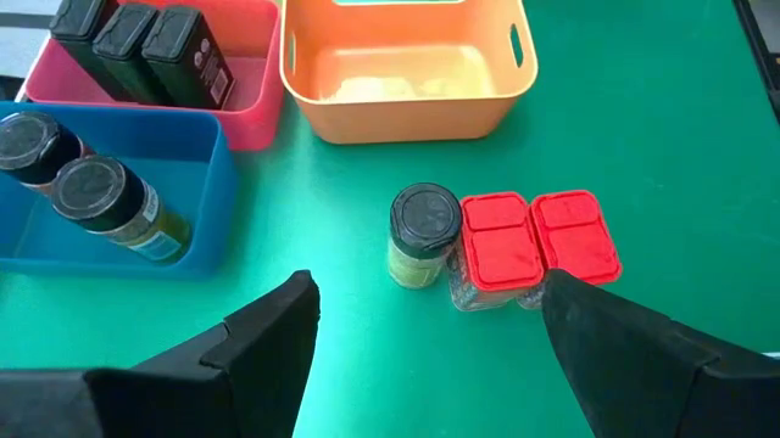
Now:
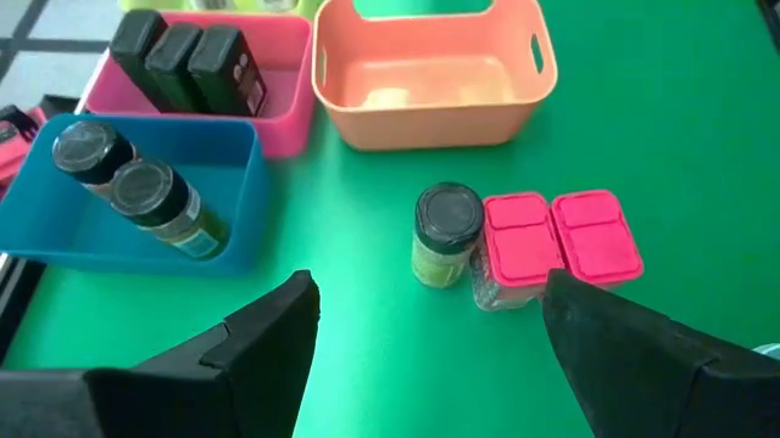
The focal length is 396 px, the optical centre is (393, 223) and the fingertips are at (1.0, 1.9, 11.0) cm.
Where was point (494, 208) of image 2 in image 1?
[472, 209]
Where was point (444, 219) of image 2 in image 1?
[420, 223]
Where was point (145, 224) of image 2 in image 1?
[95, 228]
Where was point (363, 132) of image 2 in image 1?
[337, 125]
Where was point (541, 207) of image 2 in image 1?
[521, 208]
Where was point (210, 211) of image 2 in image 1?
[170, 210]
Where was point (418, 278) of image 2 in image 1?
[395, 279]
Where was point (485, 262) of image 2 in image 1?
[463, 263]
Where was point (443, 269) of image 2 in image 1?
[419, 272]
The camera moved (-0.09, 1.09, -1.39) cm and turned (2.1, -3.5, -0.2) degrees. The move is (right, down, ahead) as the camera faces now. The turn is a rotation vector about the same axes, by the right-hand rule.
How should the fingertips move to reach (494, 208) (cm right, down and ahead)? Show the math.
Match in image 1: (472, 209)
Lens distortion: small
With the camera's turn undone = (472, 209) rotated by (-2.1, 3.5, 0.2) degrees = (497, 224)
Shift in y = 224 - 208 = 16 px
Pixels from centre = 224 - 223 = 1 px
Depth = (focal length · move down - pixels from centre · move ahead) / shift = (396 · 1.09 - 1 · (-1.39)) / 16 = (431.64 - (-1.39)) / 16 = 433.03 / 16 = 27.1 cm
Right of the camera = (x - centre x) · depth / focal length = (494 - 393) · 27.1 / 396 = 6.9 cm
Down from the camera = (y - centre y) · depth / focal length = (208 - 223) · 27.1 / 396 = -1.0 cm
Offset = (right, down, depth) - fingertips = (6.9, -1.0, 27.1) - (1.0, 1.9, 11.0) = (5.9, -2.9, 16.1) cm
Between the fingers? no
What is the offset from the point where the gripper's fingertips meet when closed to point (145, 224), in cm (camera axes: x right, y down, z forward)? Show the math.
Match in image 1: (95, 228)
Lens distortion: small
With the camera's turn undone = (95, 228) rotated by (-2.1, 3.5, 0.2) degrees = (131, 241)
Shift in y = 241 - 224 = 17 px
Pixels from centre = 241 - 223 = 18 px
Depth = (focal length · move down - pixels from centre · move ahead) / shift = (396 · 1.09 - 18 · (-1.39)) / 17 = (431.64 - (-25.02)) / 17 = 456.66 / 17 = 26.9 cm
Right of the camera ≈ -17.0 cm
Down from the camera ≈ 0.1 cm
Offset = (right, down, depth) - fingertips = (-17.0, 0.1, 26.9) - (1.0, 1.9, 11.0) = (-18.0, -1.8, 15.9) cm
Between the fingers? no
